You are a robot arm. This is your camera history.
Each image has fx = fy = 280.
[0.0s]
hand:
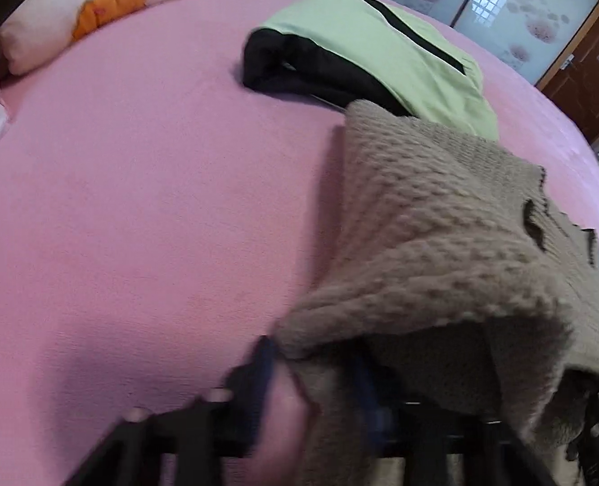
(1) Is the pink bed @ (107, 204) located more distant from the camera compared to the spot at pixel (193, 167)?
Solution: No.
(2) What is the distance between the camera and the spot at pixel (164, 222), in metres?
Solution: 0.120 m.
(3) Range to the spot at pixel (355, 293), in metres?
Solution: 0.080 m.
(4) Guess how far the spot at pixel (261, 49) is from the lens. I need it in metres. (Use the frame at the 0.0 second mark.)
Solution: 0.171 m.
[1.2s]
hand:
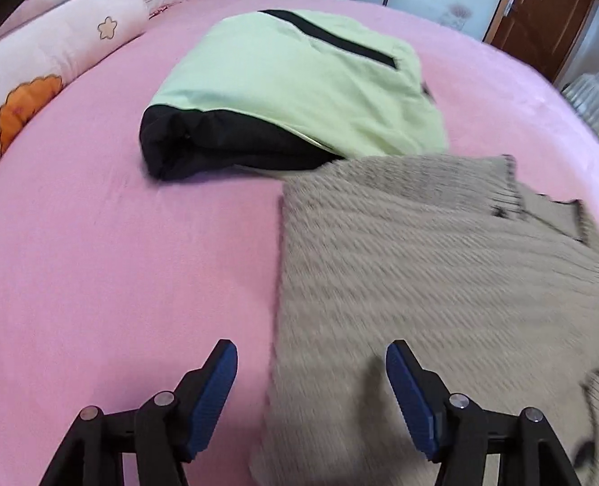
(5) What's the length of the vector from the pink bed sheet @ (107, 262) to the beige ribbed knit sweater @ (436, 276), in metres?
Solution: 0.207 m.
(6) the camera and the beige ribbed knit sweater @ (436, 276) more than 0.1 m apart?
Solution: Yes.
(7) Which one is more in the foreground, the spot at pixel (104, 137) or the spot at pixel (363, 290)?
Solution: The spot at pixel (363, 290).
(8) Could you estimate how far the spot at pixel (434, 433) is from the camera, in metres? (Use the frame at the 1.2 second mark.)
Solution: 0.058 m.
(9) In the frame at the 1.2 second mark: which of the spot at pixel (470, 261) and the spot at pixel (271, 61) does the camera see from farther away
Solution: The spot at pixel (271, 61).
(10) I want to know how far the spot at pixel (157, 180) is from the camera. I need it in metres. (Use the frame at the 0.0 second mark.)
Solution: 0.131 m.
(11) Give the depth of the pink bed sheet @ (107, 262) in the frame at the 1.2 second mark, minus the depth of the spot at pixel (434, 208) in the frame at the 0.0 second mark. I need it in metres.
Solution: 0.071 m.
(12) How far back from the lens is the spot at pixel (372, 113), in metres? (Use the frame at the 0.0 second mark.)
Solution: 0.144 m.
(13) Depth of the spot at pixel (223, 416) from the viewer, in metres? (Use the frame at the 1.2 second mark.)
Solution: 0.113 m.
